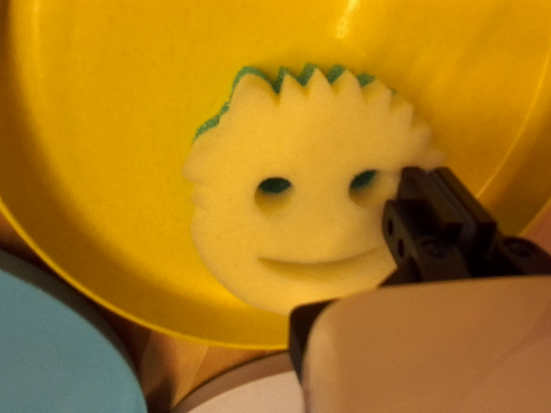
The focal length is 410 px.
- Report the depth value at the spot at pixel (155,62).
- 157 millimetres
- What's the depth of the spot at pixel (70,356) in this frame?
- 227 millimetres
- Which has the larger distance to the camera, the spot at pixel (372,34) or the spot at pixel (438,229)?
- The spot at pixel (372,34)
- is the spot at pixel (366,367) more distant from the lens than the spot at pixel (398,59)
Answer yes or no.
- No
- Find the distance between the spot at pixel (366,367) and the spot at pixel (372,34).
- 139 millimetres
